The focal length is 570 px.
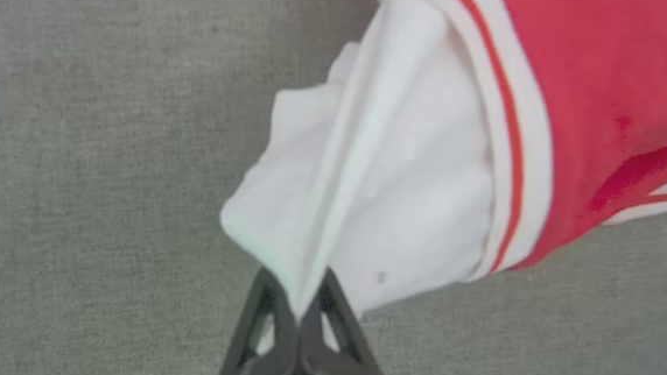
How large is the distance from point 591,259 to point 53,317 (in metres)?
0.183

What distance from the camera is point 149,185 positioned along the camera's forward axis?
0.577ft

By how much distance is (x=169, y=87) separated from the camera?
178 millimetres

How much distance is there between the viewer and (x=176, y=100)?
0.178 meters

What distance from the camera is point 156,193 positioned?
0.578 feet

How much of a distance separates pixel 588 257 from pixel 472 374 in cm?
5.9

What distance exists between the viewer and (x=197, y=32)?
180 mm

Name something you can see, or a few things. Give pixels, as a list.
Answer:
- white sleeve [374,172]

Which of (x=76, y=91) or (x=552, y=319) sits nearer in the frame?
(x=76, y=91)

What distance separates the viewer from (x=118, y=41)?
17.5 centimetres

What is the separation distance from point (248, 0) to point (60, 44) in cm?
6.1

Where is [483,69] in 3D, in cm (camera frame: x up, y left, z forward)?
(2.7, -3.3, 13.0)

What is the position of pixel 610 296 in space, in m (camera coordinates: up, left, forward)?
(-0.040, -0.100, 0.211)

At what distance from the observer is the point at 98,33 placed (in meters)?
0.174

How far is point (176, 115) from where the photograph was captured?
0.583ft

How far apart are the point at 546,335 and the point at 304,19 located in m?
0.139
